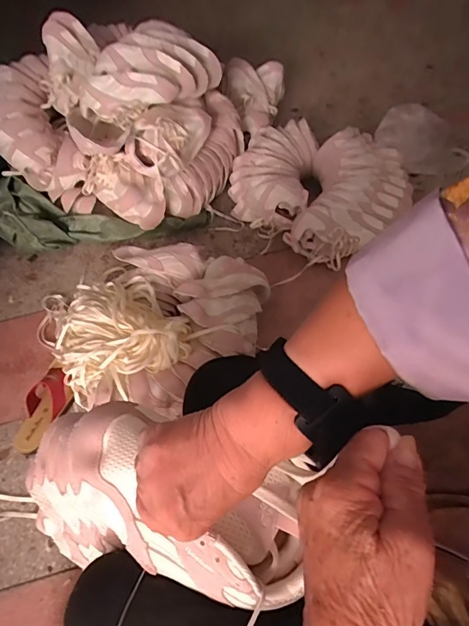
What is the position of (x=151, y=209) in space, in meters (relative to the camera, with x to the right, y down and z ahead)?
(-0.229, -0.281, 1.178)

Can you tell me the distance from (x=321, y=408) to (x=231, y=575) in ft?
0.512

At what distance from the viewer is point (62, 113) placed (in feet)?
3.921

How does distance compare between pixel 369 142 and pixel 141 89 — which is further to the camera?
pixel 369 142

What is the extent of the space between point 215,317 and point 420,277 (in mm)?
645

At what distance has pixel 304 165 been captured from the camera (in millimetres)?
1331

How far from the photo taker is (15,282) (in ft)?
3.936

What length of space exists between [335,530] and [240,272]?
0.808m

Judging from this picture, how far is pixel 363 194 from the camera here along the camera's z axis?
1130mm

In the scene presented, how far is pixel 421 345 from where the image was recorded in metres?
0.230

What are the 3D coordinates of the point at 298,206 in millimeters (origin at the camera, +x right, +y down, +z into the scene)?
(167, -279, 1147)

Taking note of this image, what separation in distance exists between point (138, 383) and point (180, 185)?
67.7 cm

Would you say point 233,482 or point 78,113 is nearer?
point 233,482

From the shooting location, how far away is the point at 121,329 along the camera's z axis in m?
0.825

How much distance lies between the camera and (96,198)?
1.235 meters

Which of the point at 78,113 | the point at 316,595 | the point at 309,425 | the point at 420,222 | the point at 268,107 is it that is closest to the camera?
the point at 316,595

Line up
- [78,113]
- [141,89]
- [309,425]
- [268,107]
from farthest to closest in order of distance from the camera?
[268,107] > [78,113] > [141,89] > [309,425]

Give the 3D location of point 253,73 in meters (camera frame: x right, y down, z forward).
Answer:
(0.065, -0.834, 1.542)

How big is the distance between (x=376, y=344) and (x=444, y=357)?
0.037 metres

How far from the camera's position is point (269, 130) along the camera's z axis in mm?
1378

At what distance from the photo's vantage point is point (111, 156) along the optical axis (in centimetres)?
113.2

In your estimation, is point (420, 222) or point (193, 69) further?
point (193, 69)

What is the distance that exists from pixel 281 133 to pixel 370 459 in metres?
1.263
